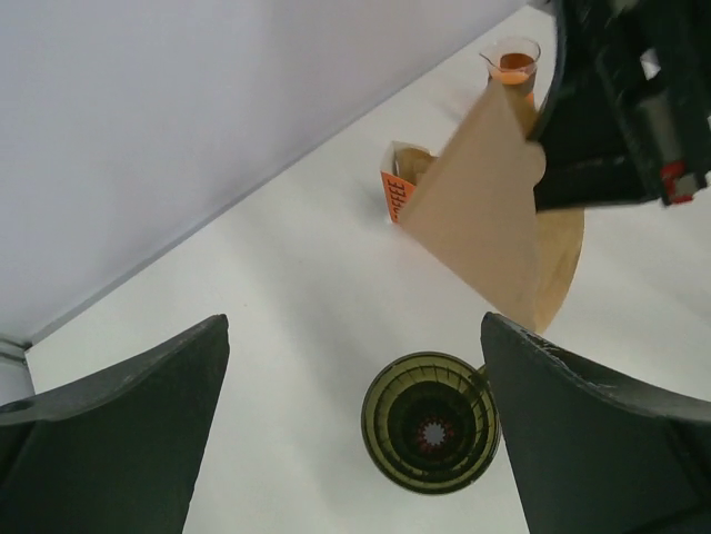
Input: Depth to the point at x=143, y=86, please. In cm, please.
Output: Estimated at 55.8 cm.
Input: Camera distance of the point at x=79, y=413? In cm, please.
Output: Close to 7.0 cm.
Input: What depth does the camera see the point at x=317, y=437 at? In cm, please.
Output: 54.2 cm, roughly.
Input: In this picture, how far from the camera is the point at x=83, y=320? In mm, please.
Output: I'd estimate 705 mm.
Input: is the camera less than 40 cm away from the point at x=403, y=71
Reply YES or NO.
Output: NO
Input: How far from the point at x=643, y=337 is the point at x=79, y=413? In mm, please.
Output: I get 591 mm.
